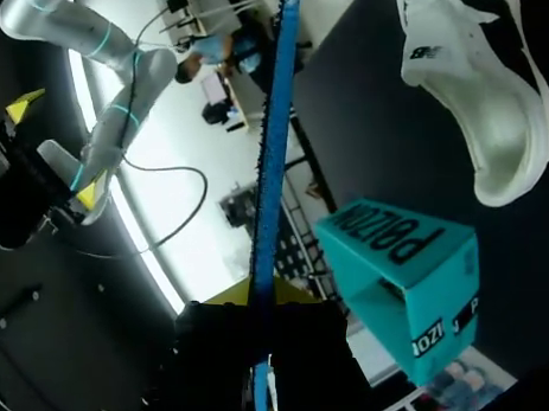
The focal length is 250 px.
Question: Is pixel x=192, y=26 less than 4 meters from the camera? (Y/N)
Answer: Y

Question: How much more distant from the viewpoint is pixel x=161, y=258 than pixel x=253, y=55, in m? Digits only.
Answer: 1.36

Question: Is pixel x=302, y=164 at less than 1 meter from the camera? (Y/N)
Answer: N

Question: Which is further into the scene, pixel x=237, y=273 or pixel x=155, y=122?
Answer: pixel x=237, y=273

